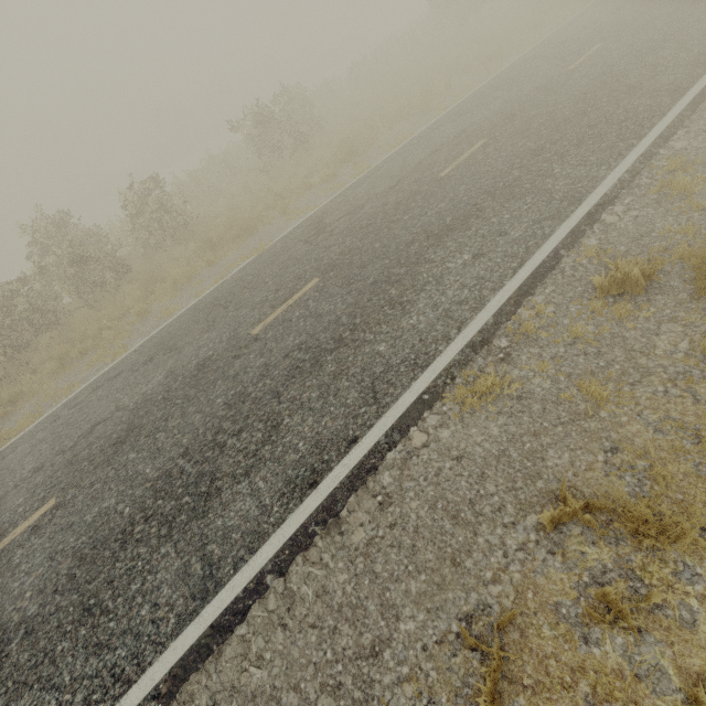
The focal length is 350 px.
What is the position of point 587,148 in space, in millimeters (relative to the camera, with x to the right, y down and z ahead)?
(4547, -3970, 6848)

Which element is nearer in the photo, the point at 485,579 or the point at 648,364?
the point at 485,579

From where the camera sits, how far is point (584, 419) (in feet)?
11.8

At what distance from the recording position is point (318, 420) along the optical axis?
4723mm

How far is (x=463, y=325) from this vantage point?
494 centimetres

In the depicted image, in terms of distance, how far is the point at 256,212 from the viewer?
12453 mm

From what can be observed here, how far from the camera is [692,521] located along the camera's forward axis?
2.38 meters

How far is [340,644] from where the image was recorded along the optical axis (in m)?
3.10

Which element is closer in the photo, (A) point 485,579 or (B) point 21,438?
(A) point 485,579

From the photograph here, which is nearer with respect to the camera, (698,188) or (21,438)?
(698,188)

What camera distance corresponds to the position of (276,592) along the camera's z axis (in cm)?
357

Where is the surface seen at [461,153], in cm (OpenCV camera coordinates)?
(275, -503, 892)

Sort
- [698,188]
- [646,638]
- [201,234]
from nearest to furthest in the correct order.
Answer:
[646,638] → [698,188] → [201,234]

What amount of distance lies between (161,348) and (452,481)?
716 cm

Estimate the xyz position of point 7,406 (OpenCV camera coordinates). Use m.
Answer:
(-9.82, 1.52, 10.02)

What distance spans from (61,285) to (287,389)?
11695 mm

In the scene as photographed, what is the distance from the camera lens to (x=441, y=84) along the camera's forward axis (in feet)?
48.5

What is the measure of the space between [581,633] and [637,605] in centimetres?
44

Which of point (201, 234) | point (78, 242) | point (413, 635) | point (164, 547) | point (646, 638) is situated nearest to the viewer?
point (646, 638)

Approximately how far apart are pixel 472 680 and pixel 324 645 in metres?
1.26

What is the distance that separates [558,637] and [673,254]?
458cm

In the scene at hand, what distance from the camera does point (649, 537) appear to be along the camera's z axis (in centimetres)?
276

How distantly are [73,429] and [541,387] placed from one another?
8384 millimetres
